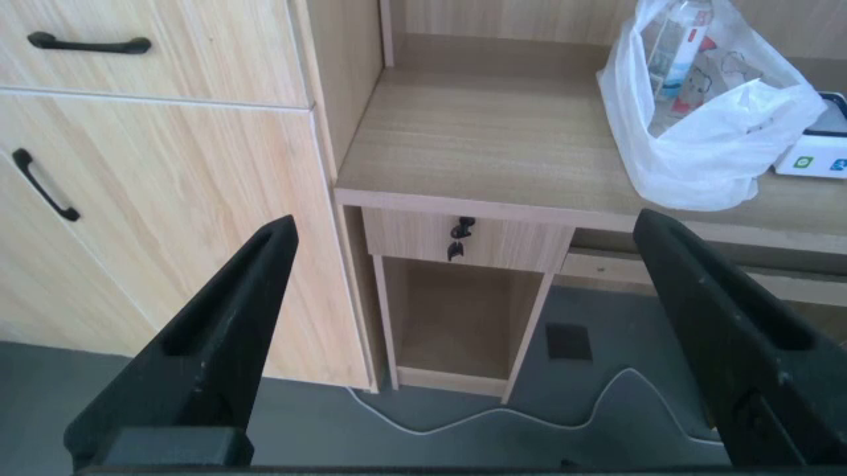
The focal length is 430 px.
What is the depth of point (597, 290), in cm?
109.4
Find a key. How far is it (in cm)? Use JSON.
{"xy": [455, 241], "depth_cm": 54.0}
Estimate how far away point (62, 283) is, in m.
0.693
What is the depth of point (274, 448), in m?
0.846
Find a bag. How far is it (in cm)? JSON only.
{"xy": [700, 119], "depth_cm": 42.8}
